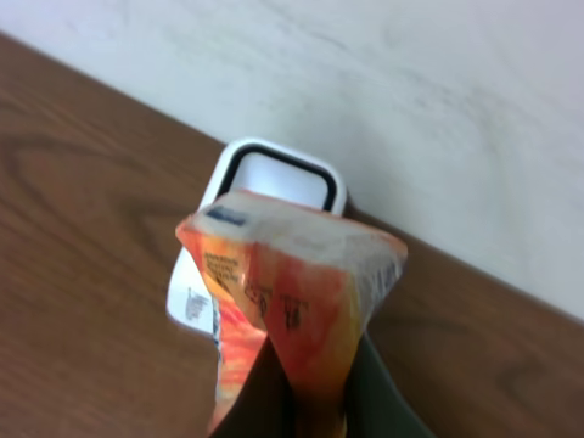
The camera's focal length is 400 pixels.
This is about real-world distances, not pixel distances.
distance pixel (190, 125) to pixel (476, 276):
29.5cm
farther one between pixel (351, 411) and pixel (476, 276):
pixel (476, 276)
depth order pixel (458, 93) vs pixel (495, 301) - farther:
pixel (495, 301)
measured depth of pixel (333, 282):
7.4cm
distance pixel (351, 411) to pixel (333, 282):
2.3cm
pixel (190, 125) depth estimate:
36.1cm
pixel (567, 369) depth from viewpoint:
32.7cm
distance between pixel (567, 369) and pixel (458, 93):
26.3cm
